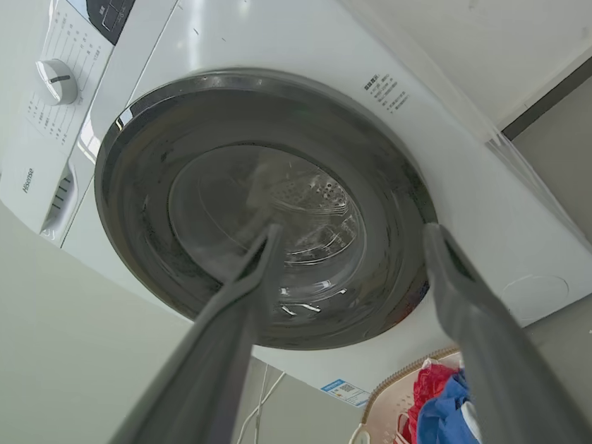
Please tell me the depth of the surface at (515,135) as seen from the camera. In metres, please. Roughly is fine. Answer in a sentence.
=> The camera is 0.92 m from the surface at (515,135).
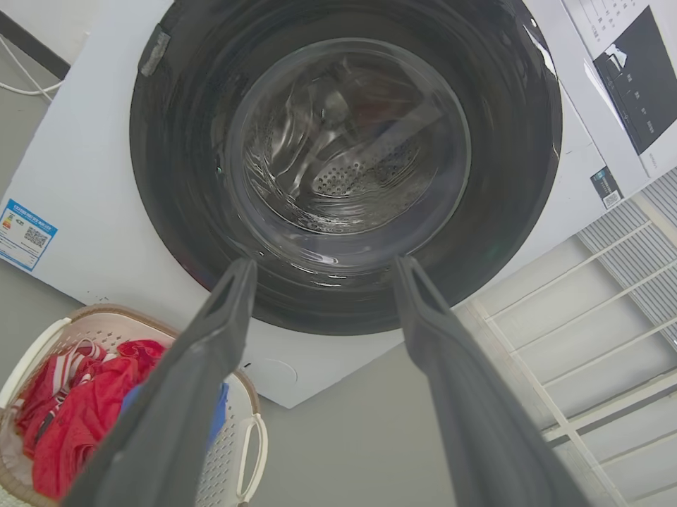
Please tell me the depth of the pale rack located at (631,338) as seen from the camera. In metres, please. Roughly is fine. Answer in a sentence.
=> The camera is 1.52 m from the pale rack located at (631,338).
